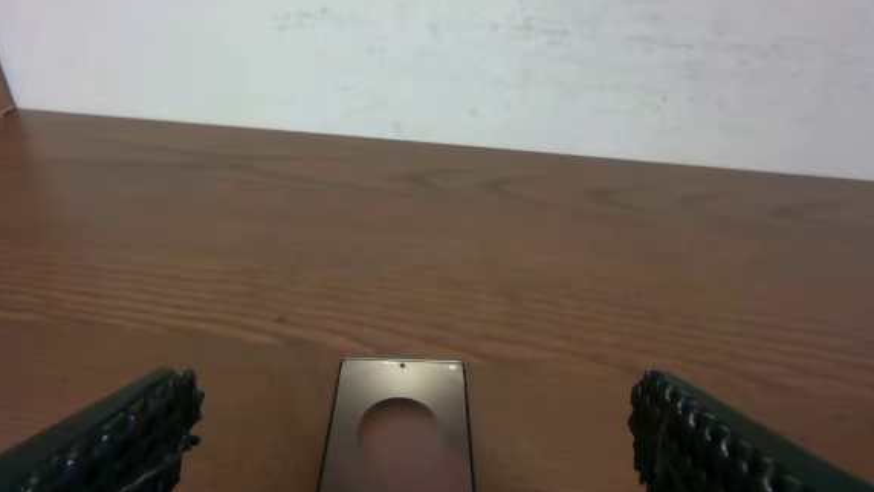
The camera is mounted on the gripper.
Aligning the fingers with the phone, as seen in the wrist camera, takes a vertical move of 6 inches down.
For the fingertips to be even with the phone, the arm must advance 5 inches.
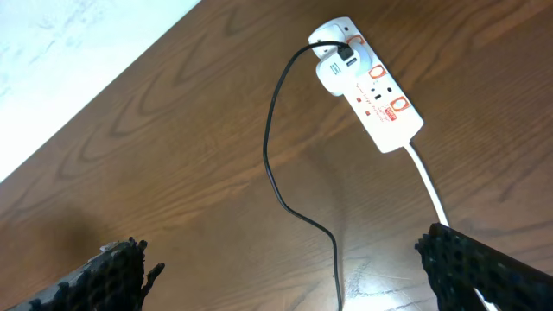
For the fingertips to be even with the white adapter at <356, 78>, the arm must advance 12 inches.
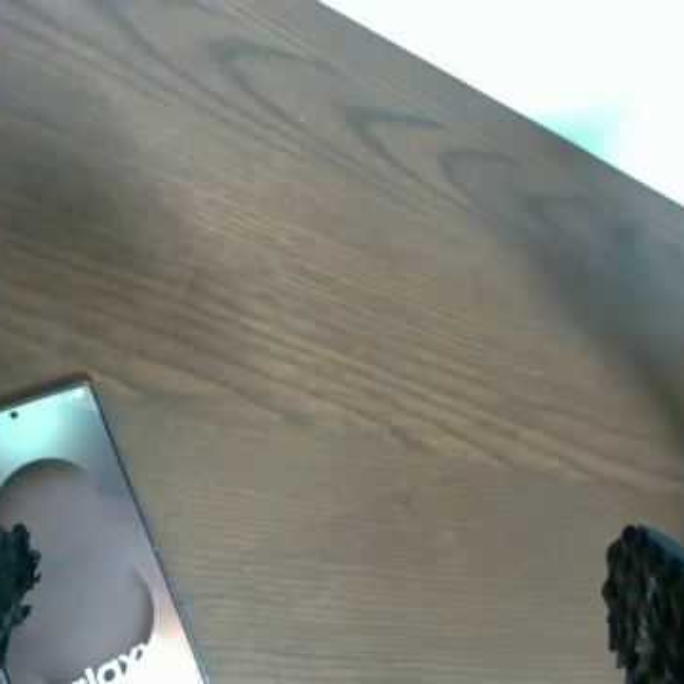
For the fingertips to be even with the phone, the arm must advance 6 inches.
